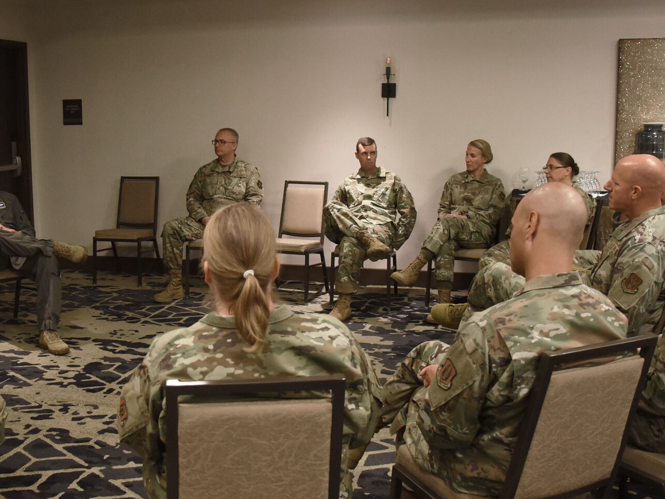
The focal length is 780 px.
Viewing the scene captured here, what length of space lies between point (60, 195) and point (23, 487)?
5182 millimetres

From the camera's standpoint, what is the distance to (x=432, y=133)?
6.85 meters

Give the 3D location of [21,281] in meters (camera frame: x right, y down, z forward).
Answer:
(-2.59, 0.26, 6.36)

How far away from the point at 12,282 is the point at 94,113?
6.07ft

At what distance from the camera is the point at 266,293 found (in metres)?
1.77

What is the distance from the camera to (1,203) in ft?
17.7

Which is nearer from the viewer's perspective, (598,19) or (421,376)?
(421,376)

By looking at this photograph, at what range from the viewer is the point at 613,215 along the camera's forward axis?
597 cm

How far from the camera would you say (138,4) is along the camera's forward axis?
7.30m

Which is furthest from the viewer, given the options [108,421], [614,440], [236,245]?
[108,421]

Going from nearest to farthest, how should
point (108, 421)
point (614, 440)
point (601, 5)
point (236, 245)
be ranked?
point (236, 245), point (614, 440), point (108, 421), point (601, 5)

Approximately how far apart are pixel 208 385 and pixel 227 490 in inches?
10.7

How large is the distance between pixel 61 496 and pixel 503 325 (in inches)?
76.2

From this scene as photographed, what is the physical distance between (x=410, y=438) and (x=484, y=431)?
33 centimetres

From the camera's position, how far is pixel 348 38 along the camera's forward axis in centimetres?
689

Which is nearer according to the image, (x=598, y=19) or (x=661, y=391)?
(x=661, y=391)

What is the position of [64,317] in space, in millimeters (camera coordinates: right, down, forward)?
(-1960, 499, 5618)

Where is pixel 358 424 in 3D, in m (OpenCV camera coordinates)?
(0.06, 0.42, 1.88)

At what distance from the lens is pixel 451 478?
208 cm

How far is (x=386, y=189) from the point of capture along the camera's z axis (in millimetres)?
6363

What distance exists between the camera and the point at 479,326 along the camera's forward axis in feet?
6.41

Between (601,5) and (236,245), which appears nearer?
(236,245)

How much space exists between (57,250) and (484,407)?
4.15m
